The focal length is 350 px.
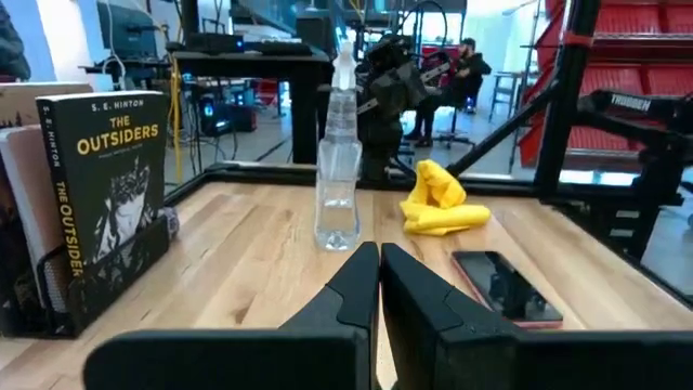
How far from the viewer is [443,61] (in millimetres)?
570

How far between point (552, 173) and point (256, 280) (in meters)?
0.633

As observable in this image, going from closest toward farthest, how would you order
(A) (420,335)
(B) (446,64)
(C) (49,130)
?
1. (A) (420,335)
2. (C) (49,130)
3. (B) (446,64)

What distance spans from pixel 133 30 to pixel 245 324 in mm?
4305

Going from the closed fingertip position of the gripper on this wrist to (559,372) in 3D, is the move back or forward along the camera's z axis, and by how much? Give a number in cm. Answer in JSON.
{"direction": "back", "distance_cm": 7.4}

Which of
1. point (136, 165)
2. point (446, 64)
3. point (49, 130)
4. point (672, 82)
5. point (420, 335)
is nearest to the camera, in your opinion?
point (420, 335)

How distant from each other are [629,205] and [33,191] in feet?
3.214

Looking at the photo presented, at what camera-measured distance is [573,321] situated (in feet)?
1.246

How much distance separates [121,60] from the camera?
141.91 inches

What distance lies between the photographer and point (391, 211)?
649 millimetres

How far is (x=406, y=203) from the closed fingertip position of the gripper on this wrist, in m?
0.491

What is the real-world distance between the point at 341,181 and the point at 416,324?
39.9 cm

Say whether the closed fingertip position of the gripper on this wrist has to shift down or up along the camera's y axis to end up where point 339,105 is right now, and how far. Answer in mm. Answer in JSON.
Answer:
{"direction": "up", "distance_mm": 140}

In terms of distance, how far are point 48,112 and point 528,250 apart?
588mm

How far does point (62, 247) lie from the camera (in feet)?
1.066

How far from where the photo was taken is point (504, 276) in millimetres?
440

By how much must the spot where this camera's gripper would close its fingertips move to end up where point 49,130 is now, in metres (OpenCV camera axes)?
(-0.252, -0.074, 0.169)

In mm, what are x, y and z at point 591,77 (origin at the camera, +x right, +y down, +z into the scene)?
(1468, -732, 2098)

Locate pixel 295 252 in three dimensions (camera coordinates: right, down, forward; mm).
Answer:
(-76, 77, 495)

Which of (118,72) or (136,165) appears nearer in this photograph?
(136,165)

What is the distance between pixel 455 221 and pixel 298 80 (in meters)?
0.657

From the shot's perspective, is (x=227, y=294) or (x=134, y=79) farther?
(x=134, y=79)

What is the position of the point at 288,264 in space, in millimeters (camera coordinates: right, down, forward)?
(-81, 88, 466)

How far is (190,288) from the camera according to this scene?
40.7 cm

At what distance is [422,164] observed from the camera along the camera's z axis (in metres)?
0.578

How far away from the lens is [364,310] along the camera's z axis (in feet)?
0.209

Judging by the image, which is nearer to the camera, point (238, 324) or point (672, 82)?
point (238, 324)
